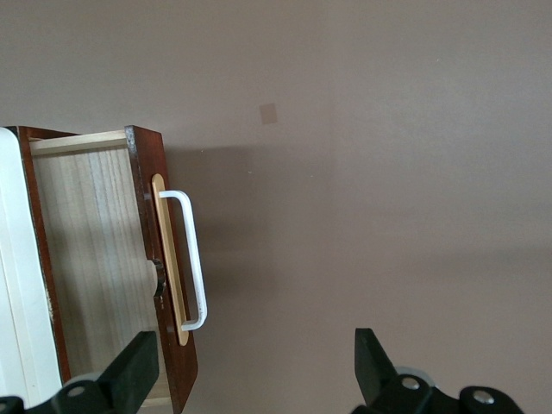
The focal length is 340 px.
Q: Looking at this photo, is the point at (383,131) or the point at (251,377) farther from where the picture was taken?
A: In terms of distance to the camera, between the point at (383,131) and the point at (251,377) the larger belongs to the point at (251,377).
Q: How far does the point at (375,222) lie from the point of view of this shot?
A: The distance from the camera to the point at (375,222) is 519 millimetres.
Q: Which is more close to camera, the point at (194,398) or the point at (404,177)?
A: Of the point at (194,398) and the point at (404,177), the lower depth value goes to the point at (404,177).
